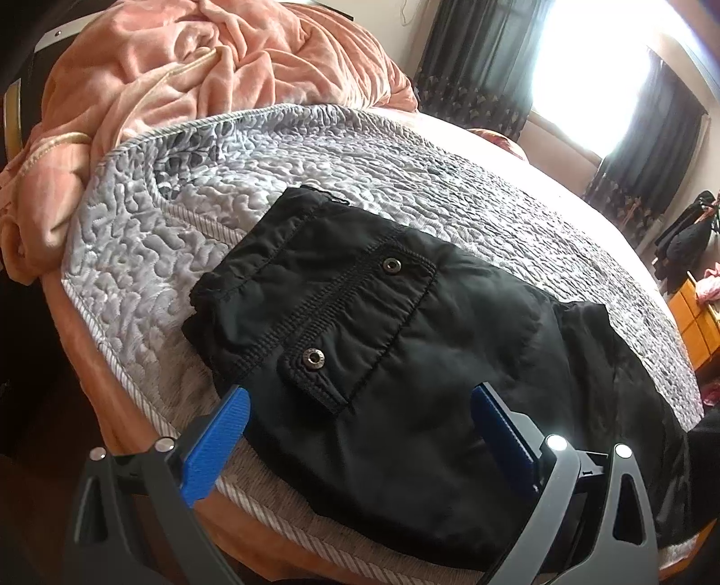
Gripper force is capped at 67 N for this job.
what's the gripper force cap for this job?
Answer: The gripper force cap is 67 N.
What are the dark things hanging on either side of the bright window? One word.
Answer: Curtains
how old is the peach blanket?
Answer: The photo can't show how old the peach blanket is.
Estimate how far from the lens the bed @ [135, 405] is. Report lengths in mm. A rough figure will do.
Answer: 128
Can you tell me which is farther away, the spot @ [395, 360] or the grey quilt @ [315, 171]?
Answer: grey quilt
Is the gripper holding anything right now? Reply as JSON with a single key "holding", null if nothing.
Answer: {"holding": null}
